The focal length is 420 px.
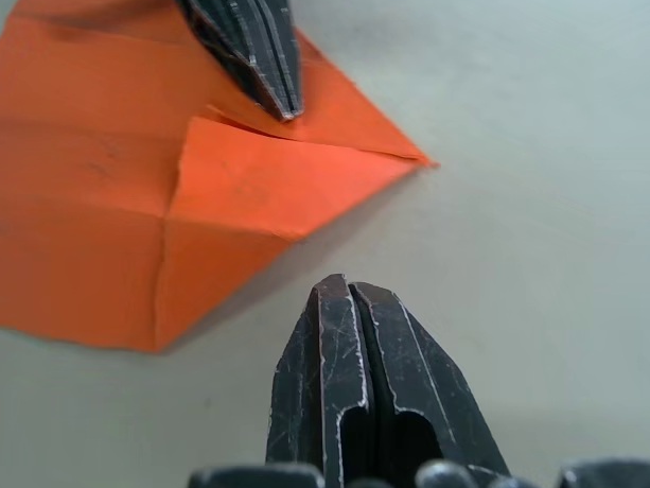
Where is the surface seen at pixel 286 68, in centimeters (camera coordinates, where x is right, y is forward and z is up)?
(-1.2, 12.9, 5.5)

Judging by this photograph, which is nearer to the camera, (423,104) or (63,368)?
(63,368)

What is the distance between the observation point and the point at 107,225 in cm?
11.1

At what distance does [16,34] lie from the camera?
14.3cm

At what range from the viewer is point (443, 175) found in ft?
0.446

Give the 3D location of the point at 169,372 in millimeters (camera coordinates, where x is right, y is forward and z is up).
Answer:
(-40, 105, -33)

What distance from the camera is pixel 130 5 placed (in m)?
0.146

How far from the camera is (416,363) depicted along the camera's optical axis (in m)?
0.065

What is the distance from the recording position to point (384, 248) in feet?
0.408

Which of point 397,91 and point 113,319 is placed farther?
point 397,91

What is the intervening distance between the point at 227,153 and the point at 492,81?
102 mm

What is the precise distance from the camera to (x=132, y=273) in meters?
0.107

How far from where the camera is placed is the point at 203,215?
11.0 centimetres

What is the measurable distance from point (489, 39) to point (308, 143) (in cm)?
9.2

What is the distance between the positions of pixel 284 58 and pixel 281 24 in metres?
0.012

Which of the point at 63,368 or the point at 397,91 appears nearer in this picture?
the point at 63,368

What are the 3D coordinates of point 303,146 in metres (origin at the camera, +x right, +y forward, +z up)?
(-0.006, 0.125, 0.029)

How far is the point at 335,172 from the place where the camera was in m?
0.122

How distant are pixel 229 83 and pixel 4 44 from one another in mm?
82

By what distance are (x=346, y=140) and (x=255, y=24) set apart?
0.145 ft

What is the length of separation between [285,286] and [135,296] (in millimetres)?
39
